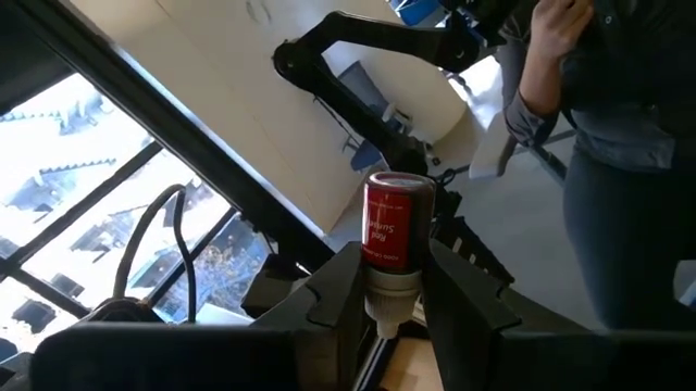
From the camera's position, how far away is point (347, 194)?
323.6 cm

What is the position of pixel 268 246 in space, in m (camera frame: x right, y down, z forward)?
(-0.106, 0.060, 0.447)

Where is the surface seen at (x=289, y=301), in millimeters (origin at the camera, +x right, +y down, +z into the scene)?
(-12, 20, 69)

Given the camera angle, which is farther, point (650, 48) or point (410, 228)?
point (650, 48)

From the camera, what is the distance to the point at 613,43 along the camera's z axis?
1.653 feet

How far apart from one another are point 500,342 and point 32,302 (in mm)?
3031

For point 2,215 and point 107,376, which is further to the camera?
point 2,215

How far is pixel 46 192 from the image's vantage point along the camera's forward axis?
7.498ft

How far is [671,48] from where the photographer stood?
0.478 m

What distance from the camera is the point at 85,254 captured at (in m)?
2.392

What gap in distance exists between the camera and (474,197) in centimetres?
214.4

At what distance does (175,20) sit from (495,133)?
2.398m

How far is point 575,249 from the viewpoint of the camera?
72.4 cm

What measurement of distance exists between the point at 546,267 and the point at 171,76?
2547 mm

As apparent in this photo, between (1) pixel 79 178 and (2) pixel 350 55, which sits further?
(2) pixel 350 55

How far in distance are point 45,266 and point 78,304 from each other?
0.325 meters

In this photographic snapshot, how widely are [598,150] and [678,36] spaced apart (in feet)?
0.754

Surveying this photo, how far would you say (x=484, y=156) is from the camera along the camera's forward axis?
2.949 ft

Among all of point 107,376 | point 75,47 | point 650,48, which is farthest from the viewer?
point 650,48

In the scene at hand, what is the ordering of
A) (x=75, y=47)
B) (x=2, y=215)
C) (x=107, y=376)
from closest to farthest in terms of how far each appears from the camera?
(x=107, y=376) → (x=75, y=47) → (x=2, y=215)

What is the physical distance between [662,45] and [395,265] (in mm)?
613

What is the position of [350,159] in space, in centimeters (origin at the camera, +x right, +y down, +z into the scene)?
(-0.4, -36.7, 324.5)

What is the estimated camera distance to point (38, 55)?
219.1 centimetres
